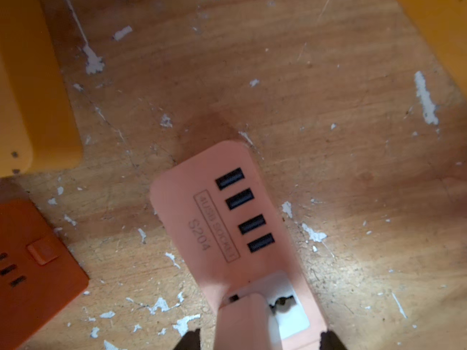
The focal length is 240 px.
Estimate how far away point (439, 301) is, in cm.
15.6
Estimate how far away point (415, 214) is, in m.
0.142
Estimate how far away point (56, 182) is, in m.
0.134
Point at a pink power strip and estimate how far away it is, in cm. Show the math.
Pixel: (220, 217)
Edges: (199, 286), (289, 236)
Span in pixels = √((289 − 199)² + (286 − 236)²) = 103 px
Physical span ≈ 4.7 cm
Depth = focal length × physical span ÷ span in pixels = 240 × 4.7 ÷ 103 = 11.0 cm
